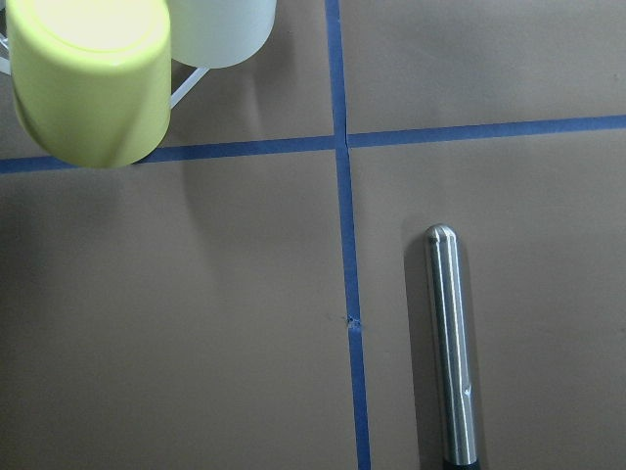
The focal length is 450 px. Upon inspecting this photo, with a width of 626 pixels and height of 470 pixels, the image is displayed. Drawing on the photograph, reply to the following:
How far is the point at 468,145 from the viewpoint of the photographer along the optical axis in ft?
1.080

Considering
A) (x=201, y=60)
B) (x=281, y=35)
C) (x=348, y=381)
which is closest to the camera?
(x=201, y=60)

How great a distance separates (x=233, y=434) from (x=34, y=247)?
0.196 meters

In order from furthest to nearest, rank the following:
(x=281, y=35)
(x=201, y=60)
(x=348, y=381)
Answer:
1. (x=348, y=381)
2. (x=281, y=35)
3. (x=201, y=60)

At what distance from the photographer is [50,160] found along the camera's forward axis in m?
0.317

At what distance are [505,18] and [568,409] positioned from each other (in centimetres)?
29.5

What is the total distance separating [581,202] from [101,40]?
12.88 inches

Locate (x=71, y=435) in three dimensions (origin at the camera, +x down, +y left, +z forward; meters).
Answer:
(0.145, 0.177, 0.332)

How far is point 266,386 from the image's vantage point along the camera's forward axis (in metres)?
0.336

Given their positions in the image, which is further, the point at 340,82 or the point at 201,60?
the point at 340,82

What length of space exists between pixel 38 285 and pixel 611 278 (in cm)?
42.0

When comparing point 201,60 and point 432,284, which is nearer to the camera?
point 201,60

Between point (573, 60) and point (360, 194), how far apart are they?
18.2cm

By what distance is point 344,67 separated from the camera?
0.321 m

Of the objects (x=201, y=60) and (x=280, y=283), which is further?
(x=280, y=283)

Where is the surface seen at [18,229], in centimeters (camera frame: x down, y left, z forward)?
(-0.6, 20.8, 31.9)

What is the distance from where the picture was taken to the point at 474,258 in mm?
336

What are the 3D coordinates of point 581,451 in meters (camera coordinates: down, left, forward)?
(0.166, -0.208, 0.351)

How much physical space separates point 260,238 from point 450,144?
0.153 meters

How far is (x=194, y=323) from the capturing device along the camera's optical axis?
1.083 ft

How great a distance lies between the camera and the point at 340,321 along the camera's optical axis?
335 mm

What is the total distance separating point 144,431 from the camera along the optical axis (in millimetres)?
334

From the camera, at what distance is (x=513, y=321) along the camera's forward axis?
34.1 centimetres
